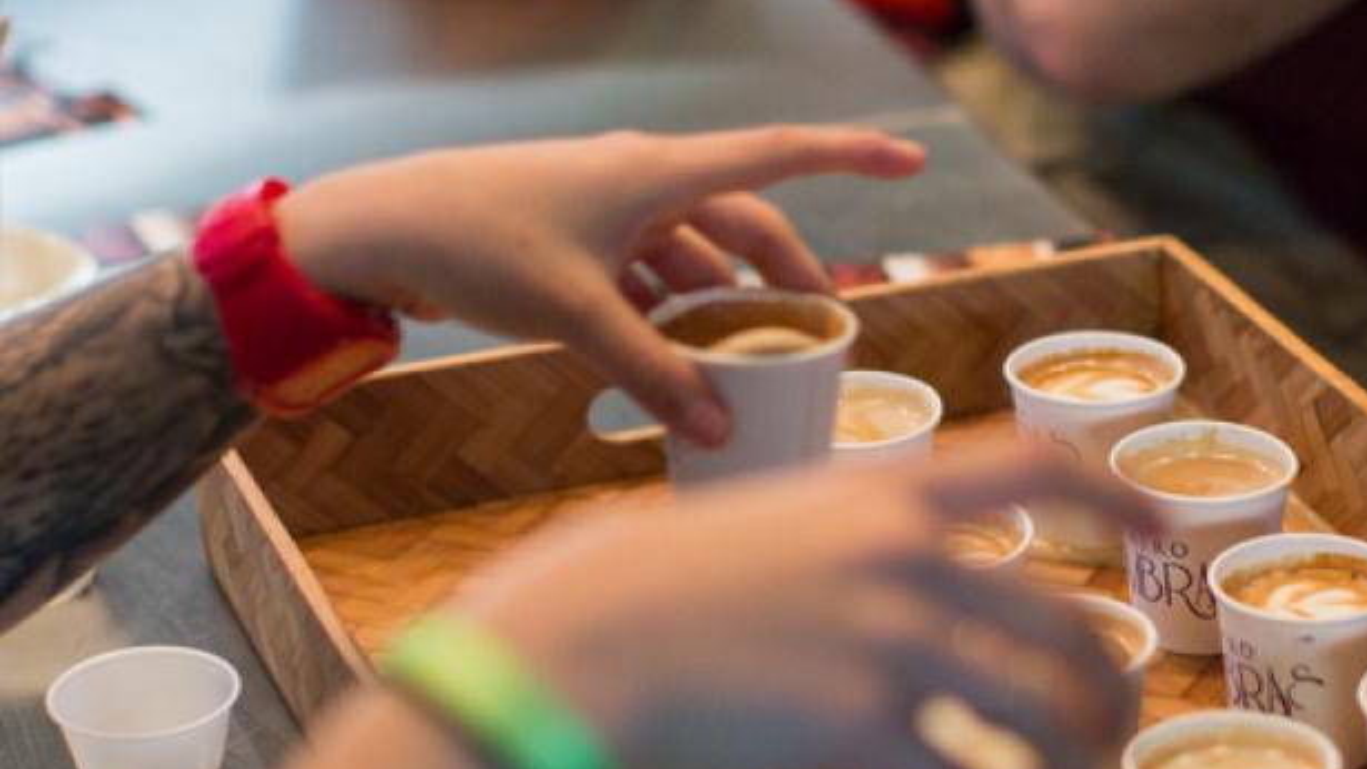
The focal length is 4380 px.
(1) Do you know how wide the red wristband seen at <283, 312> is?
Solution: The real-world width of the red wristband seen at <283, 312> is close to 0.028 metres.
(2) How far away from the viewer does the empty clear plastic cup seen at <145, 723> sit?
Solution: From where the picture was taken, the empty clear plastic cup seen at <145, 723> is about 1.189 metres away.
